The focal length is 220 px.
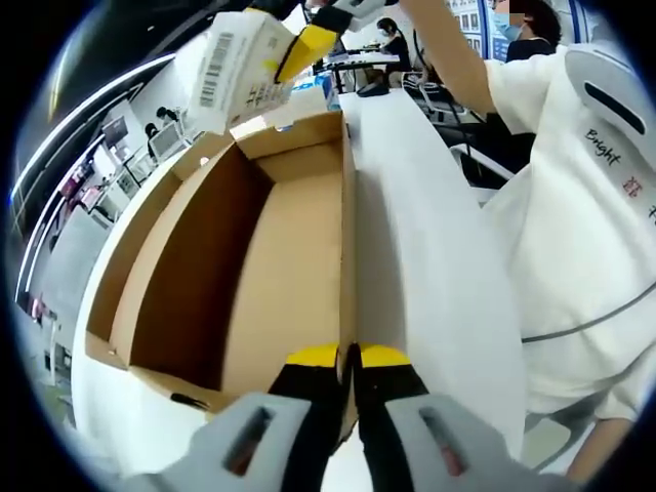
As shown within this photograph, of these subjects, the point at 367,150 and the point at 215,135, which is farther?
the point at 367,150

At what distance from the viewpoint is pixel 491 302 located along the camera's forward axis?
0.510ft

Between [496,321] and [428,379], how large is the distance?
7.7 centimetres

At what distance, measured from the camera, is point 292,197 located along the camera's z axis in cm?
28.0

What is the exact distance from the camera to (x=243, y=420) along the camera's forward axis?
0.043 m

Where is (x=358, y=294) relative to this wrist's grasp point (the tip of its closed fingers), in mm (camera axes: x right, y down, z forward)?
(16, -11, 65)

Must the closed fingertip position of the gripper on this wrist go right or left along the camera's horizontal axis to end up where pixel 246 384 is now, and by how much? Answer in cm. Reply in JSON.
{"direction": "left", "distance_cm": 8.3}

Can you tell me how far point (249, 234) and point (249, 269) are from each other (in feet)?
0.183

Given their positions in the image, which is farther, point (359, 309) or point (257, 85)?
point (359, 309)

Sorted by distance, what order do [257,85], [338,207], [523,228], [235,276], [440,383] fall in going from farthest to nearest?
[338,207]
[235,276]
[523,228]
[440,383]
[257,85]

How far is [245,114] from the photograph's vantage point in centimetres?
9.4

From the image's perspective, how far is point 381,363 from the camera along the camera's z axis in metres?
0.080

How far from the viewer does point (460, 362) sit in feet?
0.444

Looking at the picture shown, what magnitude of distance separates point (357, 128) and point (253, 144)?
0.748 ft

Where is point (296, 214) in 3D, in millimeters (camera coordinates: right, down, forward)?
(-56, -43, 258)

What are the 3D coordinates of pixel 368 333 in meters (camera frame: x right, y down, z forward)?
(0.021, 0.068, 0.167)

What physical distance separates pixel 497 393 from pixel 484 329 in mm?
59

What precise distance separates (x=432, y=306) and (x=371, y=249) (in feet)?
0.269

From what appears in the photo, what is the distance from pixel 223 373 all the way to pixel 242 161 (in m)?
0.264

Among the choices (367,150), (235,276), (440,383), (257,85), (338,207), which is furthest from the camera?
(367,150)

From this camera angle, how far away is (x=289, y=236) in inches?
9.42

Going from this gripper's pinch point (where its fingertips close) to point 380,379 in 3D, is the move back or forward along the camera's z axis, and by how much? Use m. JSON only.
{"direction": "back", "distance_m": 0.054}

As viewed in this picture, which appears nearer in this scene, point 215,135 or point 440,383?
point 440,383

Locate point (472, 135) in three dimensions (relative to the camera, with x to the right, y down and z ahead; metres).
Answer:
(0.430, -0.380, 0.554)

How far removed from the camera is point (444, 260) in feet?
0.624

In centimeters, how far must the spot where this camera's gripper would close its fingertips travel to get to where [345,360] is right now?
3.0

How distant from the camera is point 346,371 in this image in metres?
0.091
